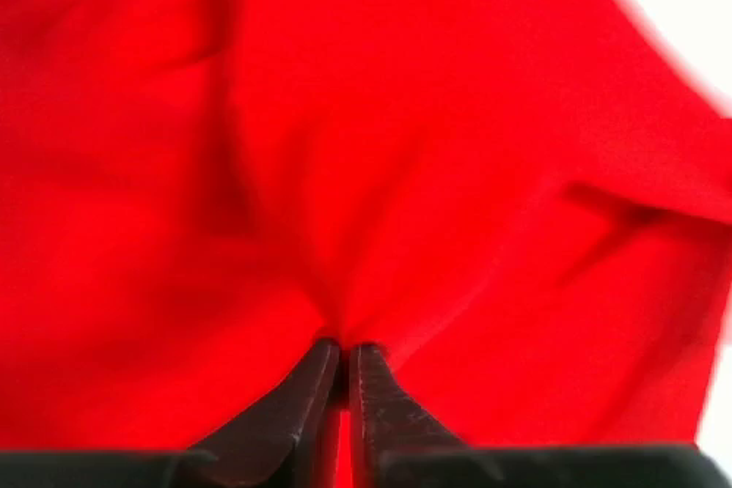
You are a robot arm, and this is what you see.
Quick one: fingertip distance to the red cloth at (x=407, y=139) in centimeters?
around 15.4 cm
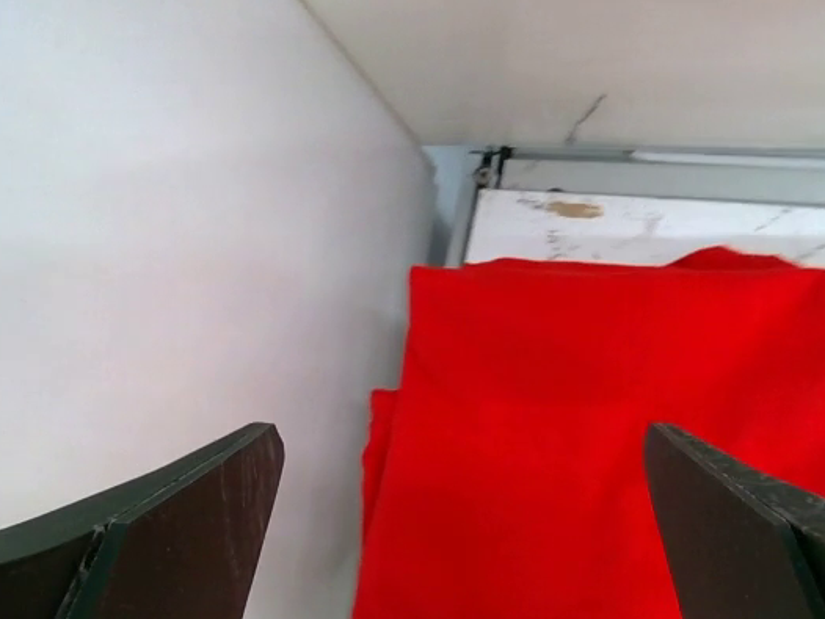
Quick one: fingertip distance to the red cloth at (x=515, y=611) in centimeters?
around 15.3 cm
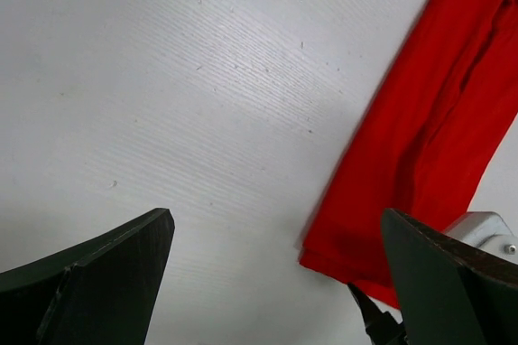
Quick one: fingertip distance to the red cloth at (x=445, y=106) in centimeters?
around 31.7 cm
